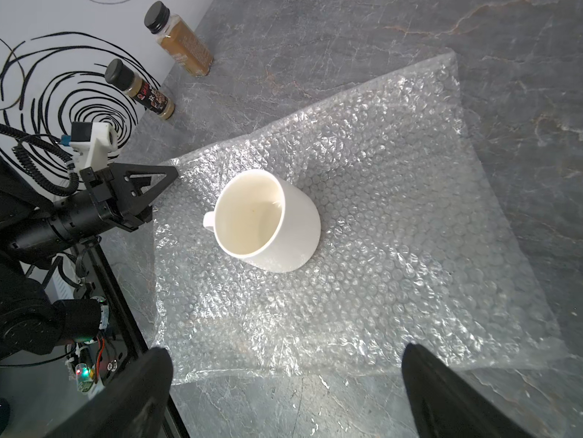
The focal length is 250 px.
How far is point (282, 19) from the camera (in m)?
0.40
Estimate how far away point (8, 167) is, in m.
0.26
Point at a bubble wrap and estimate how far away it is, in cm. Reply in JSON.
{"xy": [418, 269], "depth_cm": 23.2}
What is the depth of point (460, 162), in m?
0.24
